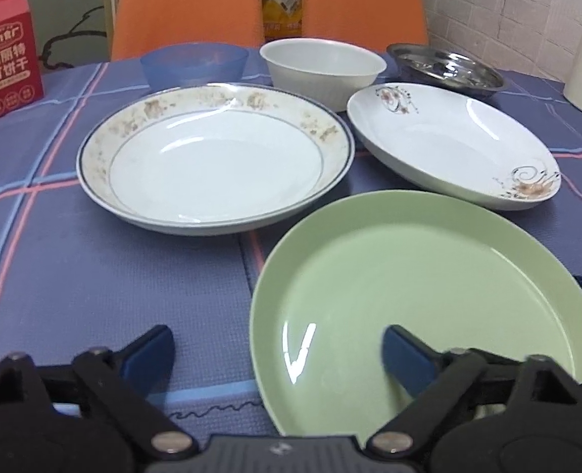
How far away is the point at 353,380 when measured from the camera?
144mm

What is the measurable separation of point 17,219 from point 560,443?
0.900 ft

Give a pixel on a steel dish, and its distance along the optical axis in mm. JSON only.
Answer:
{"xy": [443, 68], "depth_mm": 388}

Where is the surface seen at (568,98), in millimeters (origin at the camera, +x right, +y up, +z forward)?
(487, 244, 494)

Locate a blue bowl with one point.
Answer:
(194, 63)

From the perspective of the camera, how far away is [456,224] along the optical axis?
205 millimetres

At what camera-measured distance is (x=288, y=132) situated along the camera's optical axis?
268 mm

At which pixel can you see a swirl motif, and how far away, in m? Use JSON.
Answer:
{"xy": [529, 176], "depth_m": 0.256}

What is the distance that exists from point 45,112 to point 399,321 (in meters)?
0.368

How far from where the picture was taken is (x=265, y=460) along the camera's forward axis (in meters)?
0.055

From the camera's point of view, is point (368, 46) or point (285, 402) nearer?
point (285, 402)

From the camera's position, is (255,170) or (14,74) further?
(14,74)

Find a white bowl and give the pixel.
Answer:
(323, 66)

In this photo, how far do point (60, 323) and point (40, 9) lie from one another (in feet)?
4.756

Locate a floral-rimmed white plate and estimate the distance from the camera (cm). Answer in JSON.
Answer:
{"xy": [216, 157], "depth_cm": 24.9}

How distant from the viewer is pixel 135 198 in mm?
207

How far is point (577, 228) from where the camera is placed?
0.762ft

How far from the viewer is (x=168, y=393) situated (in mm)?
133

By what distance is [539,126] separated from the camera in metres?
0.374

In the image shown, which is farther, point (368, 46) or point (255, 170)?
point (368, 46)

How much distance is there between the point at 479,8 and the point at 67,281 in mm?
1121

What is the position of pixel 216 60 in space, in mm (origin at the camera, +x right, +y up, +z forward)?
(-73, 173, 338)

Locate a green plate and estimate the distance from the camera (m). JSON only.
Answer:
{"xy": [424, 310], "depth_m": 0.171}
